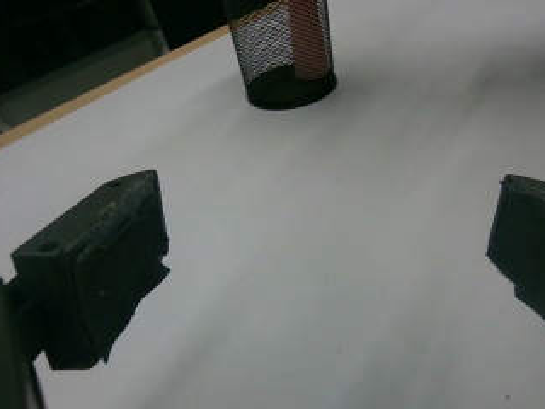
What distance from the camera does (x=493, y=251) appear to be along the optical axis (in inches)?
3.49

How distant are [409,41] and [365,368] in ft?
1.150

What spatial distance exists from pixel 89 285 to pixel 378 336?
0.117m

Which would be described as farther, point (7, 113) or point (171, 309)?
point (7, 113)

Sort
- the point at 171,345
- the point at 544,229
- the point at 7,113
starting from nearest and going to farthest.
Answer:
the point at 544,229 < the point at 171,345 < the point at 7,113

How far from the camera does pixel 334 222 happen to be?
0.204 metres

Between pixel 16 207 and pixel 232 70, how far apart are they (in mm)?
242

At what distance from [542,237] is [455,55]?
1.047 ft

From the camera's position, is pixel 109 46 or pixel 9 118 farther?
pixel 109 46

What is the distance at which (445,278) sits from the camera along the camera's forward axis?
16.1 cm

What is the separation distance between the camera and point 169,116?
0.355m

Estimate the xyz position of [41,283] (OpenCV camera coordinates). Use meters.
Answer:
(-0.039, 0.014, 0.066)

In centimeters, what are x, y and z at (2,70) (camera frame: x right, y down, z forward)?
(-102.7, -51.2, 149.0)

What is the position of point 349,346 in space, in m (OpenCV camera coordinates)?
(0.032, 0.058, 0.148)

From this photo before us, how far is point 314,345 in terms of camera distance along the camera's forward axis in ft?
0.500

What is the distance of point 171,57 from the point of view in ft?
1.759

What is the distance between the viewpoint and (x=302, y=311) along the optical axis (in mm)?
166

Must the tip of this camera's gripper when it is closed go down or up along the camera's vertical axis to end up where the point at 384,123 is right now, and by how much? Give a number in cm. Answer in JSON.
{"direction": "up", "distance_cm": 5.5}

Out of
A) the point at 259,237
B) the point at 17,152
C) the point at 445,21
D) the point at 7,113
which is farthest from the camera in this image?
the point at 7,113

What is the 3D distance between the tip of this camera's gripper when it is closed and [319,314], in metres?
0.078

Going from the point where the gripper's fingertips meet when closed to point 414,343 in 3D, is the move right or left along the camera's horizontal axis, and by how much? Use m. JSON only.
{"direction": "right", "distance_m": 0.043}

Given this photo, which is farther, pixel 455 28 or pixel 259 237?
pixel 455 28

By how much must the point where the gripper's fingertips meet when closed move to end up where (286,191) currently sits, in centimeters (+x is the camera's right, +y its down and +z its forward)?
(-0.4, -0.3, 12.6)

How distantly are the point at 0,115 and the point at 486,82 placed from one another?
1685 mm

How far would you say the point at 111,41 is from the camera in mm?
1734

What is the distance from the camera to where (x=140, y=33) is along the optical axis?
1807 millimetres

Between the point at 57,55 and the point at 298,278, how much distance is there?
1.810 meters
